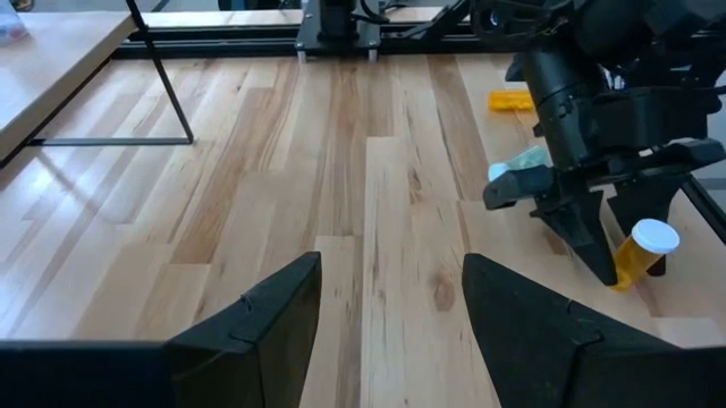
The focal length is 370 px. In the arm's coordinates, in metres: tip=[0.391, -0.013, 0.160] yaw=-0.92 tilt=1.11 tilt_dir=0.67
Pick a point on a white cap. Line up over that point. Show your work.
White cap: at (656, 237)
Going straight down, the gripper lands: below the picture
Gap right in the picture ≈ 0.188 m
Gap up in the picture ≈ 0.098 m
Picture right, in the arm's axes = (cos(yaw), sin(yaw)) = (cos(-0.92), sin(-0.92)) = (0.606, -0.796)
Picture up, in the arm's axes = (-sin(yaw), cos(yaw)) = (0.796, 0.606)
Move = gap right × picture right + gap up × picture up = 0.188 × (0.606, -0.796) + 0.098 × (0.796, 0.606) = (0.192, -0.090) m
Goal = tip + move = (0.391, -0.013) + (0.192, -0.090) = (0.583, -0.103) m
Length of the move = √(0.192² + (-0.090)²) = 0.212 m
Lined up already (within 0.02 m)? 0.212 ≥ 0.02, so no
